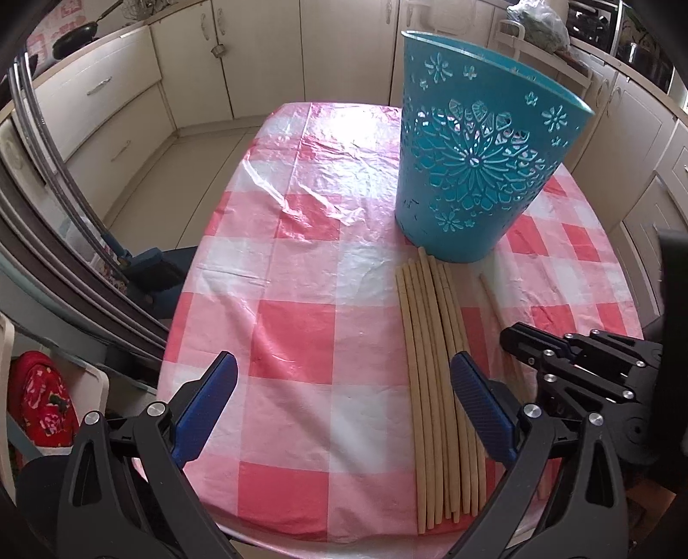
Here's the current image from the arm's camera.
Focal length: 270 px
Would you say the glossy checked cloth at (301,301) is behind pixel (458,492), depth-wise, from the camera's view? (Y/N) Y
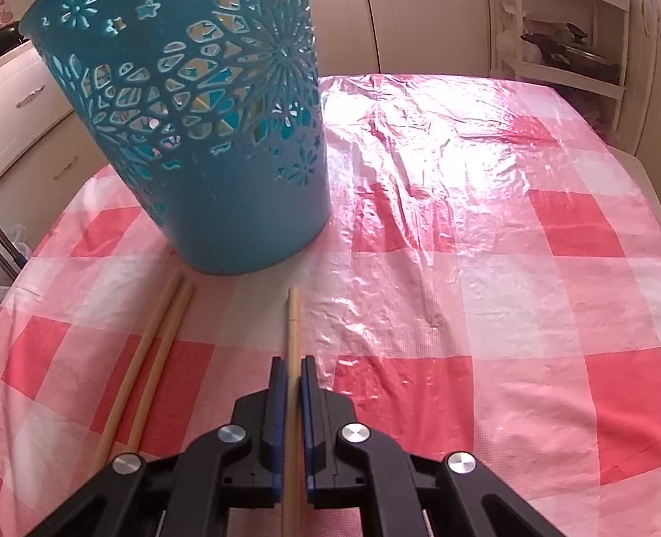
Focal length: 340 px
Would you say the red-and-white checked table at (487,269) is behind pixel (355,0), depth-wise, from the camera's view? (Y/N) N
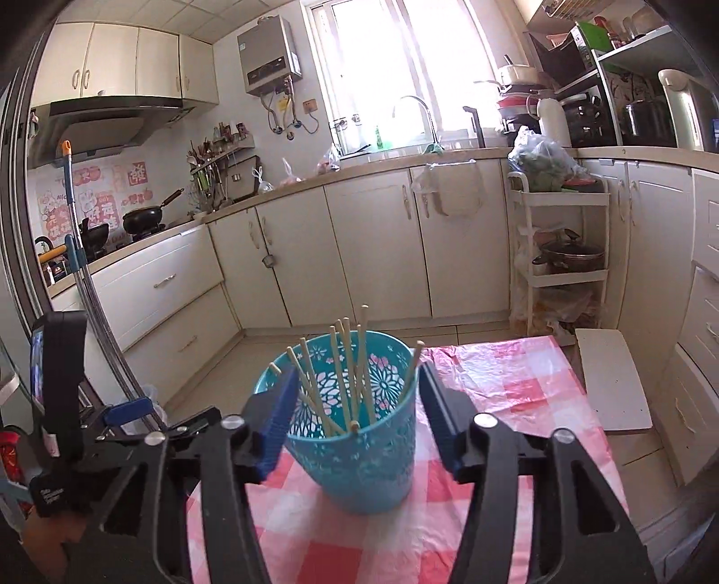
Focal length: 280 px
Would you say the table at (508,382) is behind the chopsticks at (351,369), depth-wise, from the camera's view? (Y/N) Y
